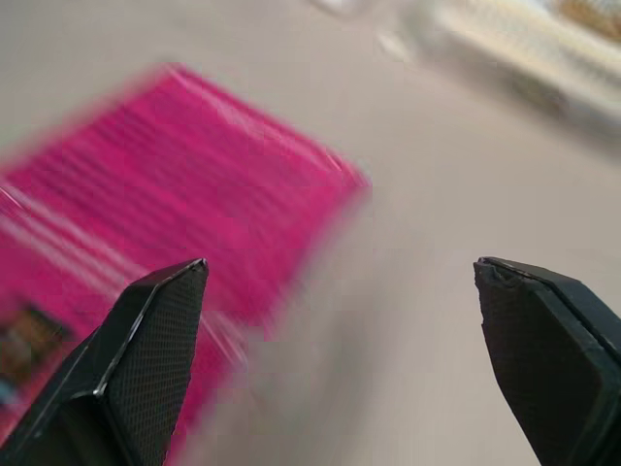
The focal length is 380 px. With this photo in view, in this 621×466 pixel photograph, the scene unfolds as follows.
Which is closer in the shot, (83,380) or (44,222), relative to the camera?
(83,380)

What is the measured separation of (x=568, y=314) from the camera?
0.066 meters

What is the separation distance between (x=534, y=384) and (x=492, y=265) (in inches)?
1.16

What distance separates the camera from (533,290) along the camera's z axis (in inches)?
2.86

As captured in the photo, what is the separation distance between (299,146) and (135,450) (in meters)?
0.207

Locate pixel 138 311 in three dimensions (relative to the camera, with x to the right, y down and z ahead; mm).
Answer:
(-30, 14, 68)

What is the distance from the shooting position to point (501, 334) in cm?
8.6

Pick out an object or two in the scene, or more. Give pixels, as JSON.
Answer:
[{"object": "pink book", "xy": [164, 194]}]

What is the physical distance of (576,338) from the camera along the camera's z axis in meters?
0.062

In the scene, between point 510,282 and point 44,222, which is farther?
point 44,222

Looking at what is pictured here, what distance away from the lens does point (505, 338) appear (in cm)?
8.4

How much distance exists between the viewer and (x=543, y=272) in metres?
0.078

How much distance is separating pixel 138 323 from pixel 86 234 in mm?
125

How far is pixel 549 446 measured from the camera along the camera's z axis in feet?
0.221

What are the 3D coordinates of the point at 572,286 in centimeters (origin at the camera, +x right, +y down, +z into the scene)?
(5.0, 1.0, 7.1)

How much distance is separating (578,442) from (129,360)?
0.241 ft

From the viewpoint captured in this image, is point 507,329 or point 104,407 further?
point 507,329

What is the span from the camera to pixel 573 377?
62 millimetres
